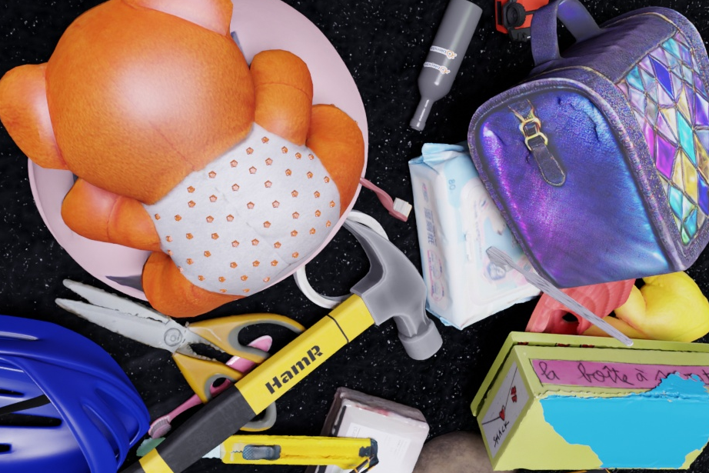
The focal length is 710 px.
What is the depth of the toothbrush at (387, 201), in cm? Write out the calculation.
Edges: (360, 183), (410, 211)
Actual span parallel to the image plane: about 4.7 cm
Apparent span = sqrt((410 - 360)^2 + (211 - 183)^2) = 57 px
Distance from the camera = focal length * actual span / apparent span = 710 * 4.7 / 57 = 58.5 cm
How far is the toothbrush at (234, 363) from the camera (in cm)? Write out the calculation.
Edges: (153, 421), (275, 421)
Actual span parallel to the image plane: about 10.7 cm
Apparent span = 275 - 153 = 122 px
Distance from the camera = focal length * actual span / apparent span = 710 * 10.7 / 122 = 62.3 cm
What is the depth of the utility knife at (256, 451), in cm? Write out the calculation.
Edges: (141, 444), (376, 454)
Actual span parallel to the image plane: about 21.2 cm
Apparent span = sqrt((376 - 141)^2 + (454 - 444)^2) = 235 px
Distance from the camera = focal length * actual span / apparent span = 710 * 21.2 / 235 = 64.1 cm
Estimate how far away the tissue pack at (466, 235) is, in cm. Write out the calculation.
Edges: (422, 146), (494, 314)
Actual span parallel to the image plane: about 17.0 cm
Apparent span = sqrt((494 - 422)^2 + (314 - 146)^2) = 183 px
Distance from the camera = focal length * actual span / apparent span = 710 * 17.0 / 183 = 66.0 cm
